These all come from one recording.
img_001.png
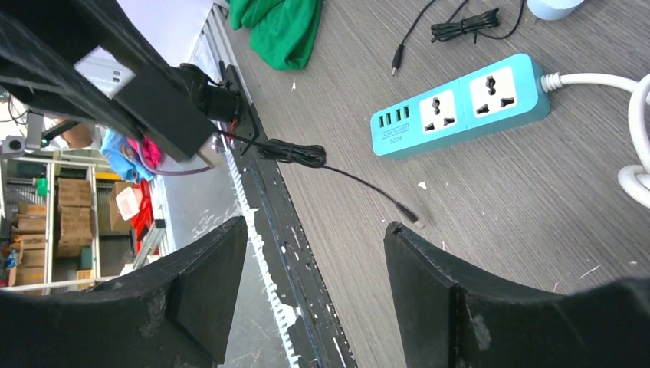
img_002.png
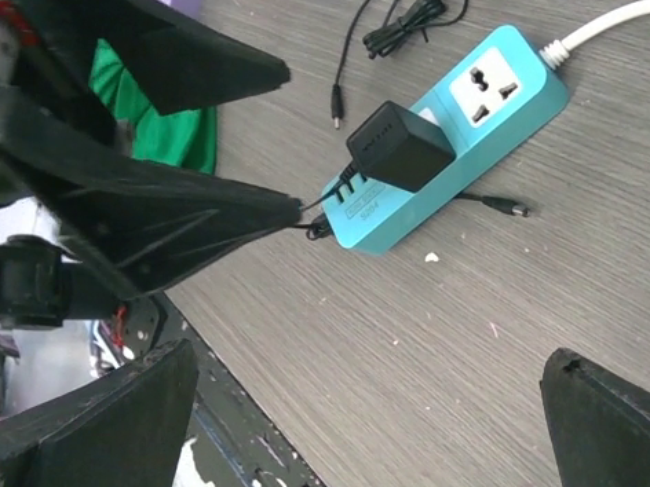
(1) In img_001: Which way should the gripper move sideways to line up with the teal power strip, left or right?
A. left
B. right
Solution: B.
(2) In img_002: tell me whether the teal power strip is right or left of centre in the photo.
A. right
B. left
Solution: A.
